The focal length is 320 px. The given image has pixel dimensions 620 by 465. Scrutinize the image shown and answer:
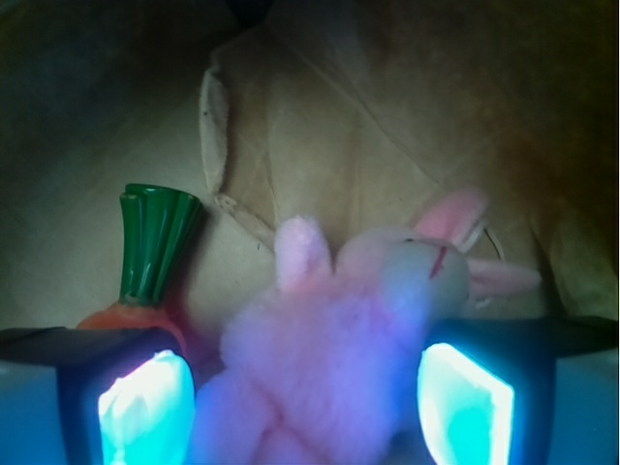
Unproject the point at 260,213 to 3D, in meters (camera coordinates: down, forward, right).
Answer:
(-0.006, 0.087, -0.009)

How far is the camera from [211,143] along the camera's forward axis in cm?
7.3

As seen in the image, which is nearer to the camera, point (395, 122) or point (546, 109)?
point (546, 109)

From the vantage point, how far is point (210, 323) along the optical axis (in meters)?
0.09

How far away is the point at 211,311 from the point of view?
92 mm

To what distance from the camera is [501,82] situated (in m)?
0.08

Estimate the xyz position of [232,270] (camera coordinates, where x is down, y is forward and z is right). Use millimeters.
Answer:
(10, 93, -18)

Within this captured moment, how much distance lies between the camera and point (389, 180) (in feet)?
0.33

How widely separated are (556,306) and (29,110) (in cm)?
16.5

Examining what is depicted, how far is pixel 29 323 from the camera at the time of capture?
0.281 feet

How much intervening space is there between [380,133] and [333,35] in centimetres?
3.1

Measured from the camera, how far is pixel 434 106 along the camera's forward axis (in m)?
0.09

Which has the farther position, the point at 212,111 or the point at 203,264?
the point at 203,264

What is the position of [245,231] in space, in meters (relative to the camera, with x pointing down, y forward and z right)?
(-0.002, 0.094, -0.014)

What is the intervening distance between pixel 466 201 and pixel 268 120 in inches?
2.60

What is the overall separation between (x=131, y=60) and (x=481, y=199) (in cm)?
11.3

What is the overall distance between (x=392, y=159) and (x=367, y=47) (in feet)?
0.11

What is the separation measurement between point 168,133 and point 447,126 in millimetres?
84

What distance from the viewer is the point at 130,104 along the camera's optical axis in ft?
0.30

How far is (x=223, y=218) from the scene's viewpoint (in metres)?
0.09

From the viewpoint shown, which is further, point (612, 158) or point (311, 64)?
point (311, 64)
